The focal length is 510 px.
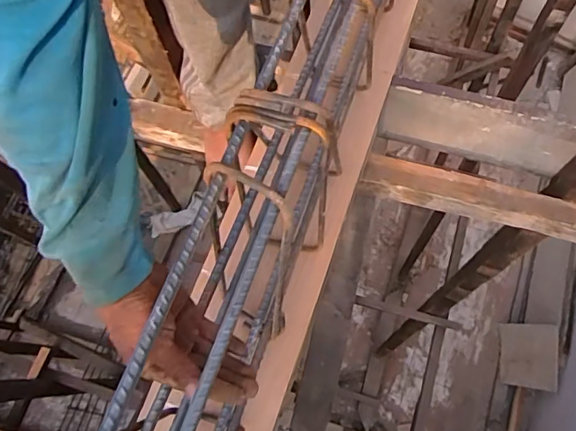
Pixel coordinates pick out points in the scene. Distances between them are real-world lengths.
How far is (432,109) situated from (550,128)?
7.00 inches

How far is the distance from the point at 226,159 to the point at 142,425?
25.7 cm

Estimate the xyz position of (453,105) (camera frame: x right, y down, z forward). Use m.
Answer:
(0.248, -0.165, 0.741)

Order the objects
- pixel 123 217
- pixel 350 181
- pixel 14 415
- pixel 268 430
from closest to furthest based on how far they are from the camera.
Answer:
1. pixel 123 217
2. pixel 268 430
3. pixel 350 181
4. pixel 14 415

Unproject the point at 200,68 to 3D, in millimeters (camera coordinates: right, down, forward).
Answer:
(-115, -196, 686)

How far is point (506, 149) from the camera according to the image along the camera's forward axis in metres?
0.814

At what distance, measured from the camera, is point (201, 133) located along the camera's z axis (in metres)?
0.837

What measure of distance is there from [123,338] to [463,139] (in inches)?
24.85

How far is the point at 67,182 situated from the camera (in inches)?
13.90

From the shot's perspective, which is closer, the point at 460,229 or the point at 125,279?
the point at 125,279

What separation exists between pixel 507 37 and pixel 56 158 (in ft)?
6.863

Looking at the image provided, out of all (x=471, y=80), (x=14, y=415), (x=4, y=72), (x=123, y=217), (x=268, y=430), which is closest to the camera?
(x=4, y=72)

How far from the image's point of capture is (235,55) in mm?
714

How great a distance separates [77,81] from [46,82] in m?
0.018

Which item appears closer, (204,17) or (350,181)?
(204,17)

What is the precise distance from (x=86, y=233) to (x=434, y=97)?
545mm

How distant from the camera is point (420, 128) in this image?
2.733 ft

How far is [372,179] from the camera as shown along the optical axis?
0.803 metres

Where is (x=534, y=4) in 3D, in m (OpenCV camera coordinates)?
(0.927, -0.796, 1.827)

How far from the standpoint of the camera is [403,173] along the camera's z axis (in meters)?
0.804

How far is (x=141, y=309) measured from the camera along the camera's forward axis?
41.3 cm

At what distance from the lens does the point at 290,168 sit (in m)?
0.435

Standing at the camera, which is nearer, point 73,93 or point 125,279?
point 73,93
